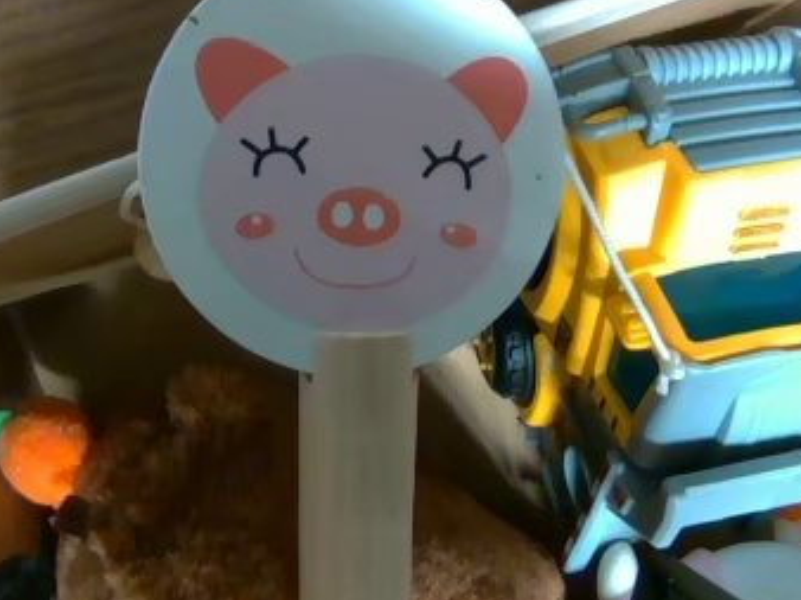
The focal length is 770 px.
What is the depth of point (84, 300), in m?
0.195
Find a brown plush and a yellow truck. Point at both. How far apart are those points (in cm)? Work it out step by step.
Brown plush: pixel (178, 556), depth ≈ 12.9 cm
Yellow truck: pixel (700, 337), depth ≈ 11.7 cm
Difference in the image plane ≈ 9.0 cm
Depth difference = 12.9 - 11.7 = 1.2 cm
Straight-line distance = √(difference in the image plane² + depth difference²) = √(9.0² + 1.2²) = 9.1 cm
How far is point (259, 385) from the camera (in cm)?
14.9
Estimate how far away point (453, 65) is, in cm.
8.5
